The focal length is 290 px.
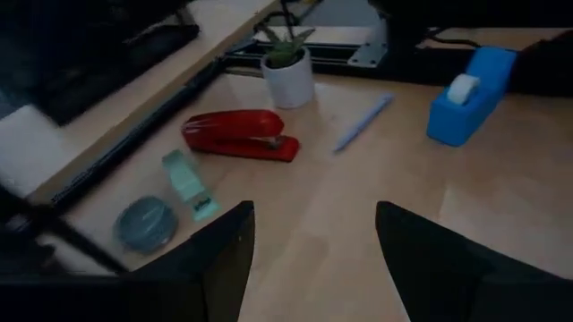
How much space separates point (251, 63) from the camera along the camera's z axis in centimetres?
59.6

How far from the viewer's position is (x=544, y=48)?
0.332 metres

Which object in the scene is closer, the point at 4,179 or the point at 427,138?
the point at 4,179

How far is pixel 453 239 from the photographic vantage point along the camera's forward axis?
74 millimetres

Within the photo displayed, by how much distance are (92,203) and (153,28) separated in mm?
274

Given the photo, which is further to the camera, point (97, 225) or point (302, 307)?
point (97, 225)

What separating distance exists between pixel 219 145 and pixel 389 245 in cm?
35.7

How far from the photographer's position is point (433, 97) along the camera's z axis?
16.17 inches

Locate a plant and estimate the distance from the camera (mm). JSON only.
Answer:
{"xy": [288, 72], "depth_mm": 425}

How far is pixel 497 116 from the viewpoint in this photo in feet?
1.183

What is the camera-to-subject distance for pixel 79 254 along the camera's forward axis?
1.202ft

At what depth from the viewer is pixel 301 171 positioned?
14.77 inches

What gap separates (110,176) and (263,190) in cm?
27.6

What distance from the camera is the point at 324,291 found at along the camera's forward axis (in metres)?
0.268

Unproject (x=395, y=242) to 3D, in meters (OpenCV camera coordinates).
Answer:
(0.033, 0.025, 0.090)

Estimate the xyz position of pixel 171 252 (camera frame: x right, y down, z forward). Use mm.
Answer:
(-27, 21, 66)

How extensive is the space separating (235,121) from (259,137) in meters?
0.040

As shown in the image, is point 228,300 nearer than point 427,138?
Yes
